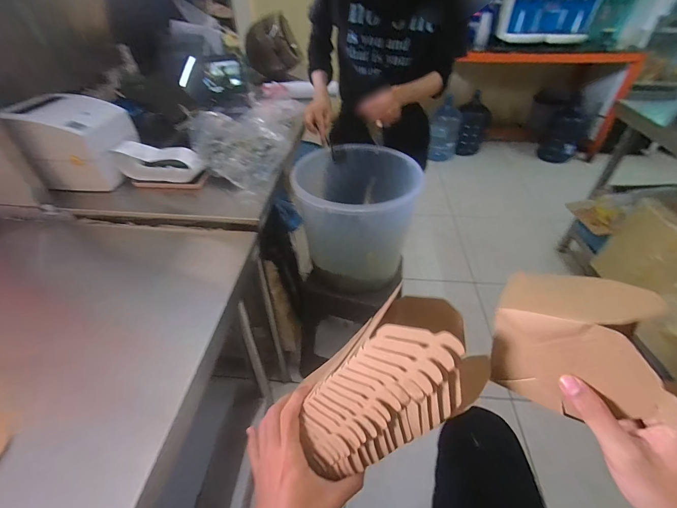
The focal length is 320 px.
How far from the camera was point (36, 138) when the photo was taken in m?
0.647

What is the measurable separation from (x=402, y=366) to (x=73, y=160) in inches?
31.03

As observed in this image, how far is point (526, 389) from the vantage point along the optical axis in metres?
0.301

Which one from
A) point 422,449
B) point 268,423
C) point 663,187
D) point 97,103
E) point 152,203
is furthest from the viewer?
point 663,187

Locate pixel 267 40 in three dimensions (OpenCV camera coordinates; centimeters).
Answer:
(-31.2, -94.0, 140.1)

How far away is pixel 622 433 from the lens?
0.243m

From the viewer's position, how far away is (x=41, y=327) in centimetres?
55.9

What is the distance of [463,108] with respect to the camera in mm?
2480

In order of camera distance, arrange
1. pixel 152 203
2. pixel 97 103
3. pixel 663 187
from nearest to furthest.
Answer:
pixel 97 103 → pixel 152 203 → pixel 663 187

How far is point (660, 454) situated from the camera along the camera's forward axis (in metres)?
0.234

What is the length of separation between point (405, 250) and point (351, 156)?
828 mm

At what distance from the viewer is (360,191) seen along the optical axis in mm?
1089

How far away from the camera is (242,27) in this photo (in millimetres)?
1626

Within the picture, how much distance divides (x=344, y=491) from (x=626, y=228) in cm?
152.6

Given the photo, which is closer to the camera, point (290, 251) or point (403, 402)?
point (403, 402)

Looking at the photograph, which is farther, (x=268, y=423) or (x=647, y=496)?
(x=268, y=423)

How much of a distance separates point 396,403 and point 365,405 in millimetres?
33

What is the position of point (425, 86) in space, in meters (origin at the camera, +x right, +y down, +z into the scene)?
(0.221, -0.427, 0.813)

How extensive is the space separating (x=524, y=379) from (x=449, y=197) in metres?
2.127

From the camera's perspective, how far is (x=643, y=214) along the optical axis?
47.25 inches

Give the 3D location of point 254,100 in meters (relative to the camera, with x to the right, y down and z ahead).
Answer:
(-0.306, -0.558, 1.159)

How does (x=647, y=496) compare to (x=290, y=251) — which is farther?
(x=290, y=251)

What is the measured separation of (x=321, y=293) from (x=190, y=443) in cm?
53.5
